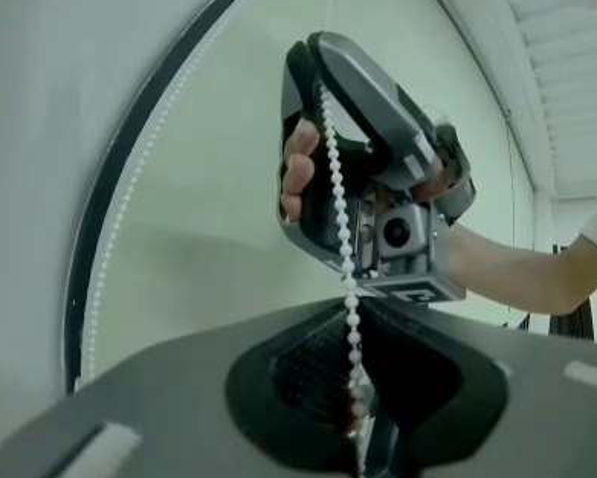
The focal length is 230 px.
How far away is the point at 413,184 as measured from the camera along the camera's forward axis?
140 millimetres

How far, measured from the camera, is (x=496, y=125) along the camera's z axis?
98.0 cm

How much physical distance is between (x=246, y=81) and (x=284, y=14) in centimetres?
16.5

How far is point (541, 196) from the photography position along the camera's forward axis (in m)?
1.944

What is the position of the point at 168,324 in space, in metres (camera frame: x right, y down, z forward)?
(-0.143, 0.096, 0.252)

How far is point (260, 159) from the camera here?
294 mm

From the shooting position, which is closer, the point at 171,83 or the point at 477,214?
the point at 171,83

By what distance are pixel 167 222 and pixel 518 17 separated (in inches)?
74.99

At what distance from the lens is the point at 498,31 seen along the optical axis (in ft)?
2.032

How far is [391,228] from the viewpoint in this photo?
0.446ft

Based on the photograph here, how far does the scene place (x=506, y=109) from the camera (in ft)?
3.455

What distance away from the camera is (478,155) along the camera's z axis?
0.740 meters

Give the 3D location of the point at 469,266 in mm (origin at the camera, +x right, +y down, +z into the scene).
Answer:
(161, 34, 186)

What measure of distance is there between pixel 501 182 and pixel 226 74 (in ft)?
4.700

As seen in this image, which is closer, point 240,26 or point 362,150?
point 362,150

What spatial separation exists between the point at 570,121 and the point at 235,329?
2.850 m

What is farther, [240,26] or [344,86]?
[240,26]

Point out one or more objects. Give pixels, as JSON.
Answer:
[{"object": "bead chain", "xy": [333, 179]}]
